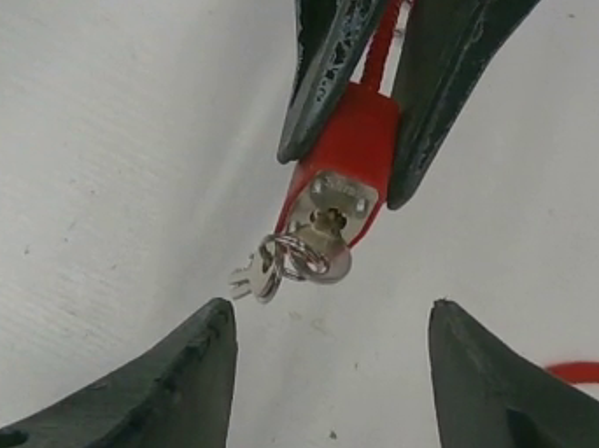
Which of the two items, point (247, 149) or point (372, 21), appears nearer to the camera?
point (372, 21)

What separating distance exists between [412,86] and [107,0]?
8.59 inches

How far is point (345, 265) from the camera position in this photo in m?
0.15

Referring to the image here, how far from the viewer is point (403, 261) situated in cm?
35.6

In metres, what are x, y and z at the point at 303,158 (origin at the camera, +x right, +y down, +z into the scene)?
(0.001, -0.015, 0.156)

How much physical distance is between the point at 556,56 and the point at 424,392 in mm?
228

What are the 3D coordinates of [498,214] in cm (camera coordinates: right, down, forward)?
(11.3, -0.5, 38.2)

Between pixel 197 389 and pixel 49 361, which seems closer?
pixel 197 389

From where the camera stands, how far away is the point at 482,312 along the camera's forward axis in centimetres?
36.6

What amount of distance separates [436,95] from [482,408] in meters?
0.08

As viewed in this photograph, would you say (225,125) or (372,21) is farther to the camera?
(225,125)

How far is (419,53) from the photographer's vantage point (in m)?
0.17

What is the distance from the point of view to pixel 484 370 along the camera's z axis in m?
0.10

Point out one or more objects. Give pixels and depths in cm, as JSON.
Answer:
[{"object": "silver key", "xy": [335, 226], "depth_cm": 14.9}]

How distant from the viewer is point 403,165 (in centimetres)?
15.6

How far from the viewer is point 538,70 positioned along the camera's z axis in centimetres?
41.3

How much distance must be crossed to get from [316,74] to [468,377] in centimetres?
7.6

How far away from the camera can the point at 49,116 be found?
12.22 inches
